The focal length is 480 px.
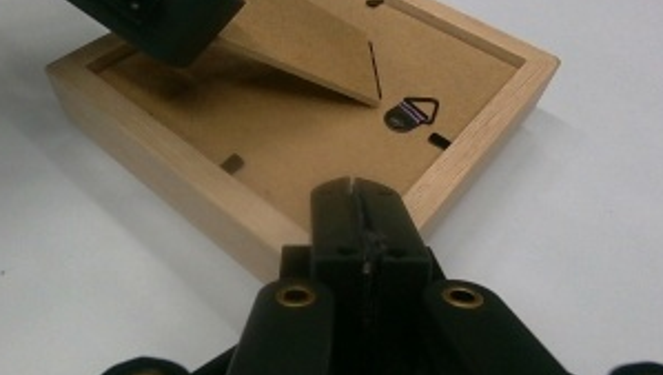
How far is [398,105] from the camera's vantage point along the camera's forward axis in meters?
0.15

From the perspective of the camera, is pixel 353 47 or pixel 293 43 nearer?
pixel 293 43

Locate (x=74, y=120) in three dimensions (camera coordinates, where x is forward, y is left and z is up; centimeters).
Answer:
(16.1, 8.9, 2.3)

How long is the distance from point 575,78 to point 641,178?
55 mm

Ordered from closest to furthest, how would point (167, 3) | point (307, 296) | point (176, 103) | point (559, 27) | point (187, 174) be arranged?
point (307, 296)
point (167, 3)
point (187, 174)
point (176, 103)
point (559, 27)

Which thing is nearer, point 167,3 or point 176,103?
point 167,3

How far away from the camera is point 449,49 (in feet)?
0.56

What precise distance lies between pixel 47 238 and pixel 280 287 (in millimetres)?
106

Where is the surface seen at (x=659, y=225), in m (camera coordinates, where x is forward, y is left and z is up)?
(0.167, -0.110, -0.013)

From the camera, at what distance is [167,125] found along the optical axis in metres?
0.14

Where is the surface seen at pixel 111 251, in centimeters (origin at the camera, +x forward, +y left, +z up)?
(14.1, 6.6, -1.9)

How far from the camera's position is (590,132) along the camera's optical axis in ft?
0.63

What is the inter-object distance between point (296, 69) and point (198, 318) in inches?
2.91

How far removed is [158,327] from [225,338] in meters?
0.02

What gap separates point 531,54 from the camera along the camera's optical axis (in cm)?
16.7

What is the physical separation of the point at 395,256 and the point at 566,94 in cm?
16.6

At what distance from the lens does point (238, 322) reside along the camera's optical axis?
0.13m

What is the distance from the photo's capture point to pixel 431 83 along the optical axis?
15.9 centimetres

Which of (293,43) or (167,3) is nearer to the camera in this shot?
(167,3)

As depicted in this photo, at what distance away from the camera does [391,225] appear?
8.2cm

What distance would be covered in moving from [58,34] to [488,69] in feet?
0.58

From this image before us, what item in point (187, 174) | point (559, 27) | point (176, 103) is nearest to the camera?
point (187, 174)

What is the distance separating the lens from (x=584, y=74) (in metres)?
0.21
